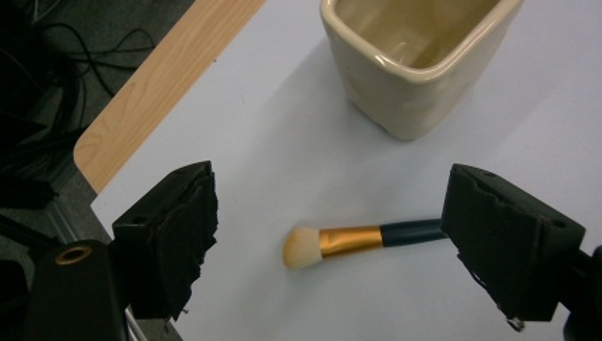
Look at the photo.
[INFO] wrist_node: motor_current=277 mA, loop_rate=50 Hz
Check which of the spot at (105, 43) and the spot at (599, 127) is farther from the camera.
spot at (105, 43)
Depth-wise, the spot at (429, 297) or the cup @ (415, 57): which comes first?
spot at (429, 297)
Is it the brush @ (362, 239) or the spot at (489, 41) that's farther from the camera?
brush @ (362, 239)
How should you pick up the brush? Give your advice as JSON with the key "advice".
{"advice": "Grip it gently by the handle and avoid squashing the bristles."}
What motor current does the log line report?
277 mA
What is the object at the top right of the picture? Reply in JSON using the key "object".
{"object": "cream square cup"}
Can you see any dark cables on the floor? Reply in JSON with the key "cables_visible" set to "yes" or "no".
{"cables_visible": "yes"}
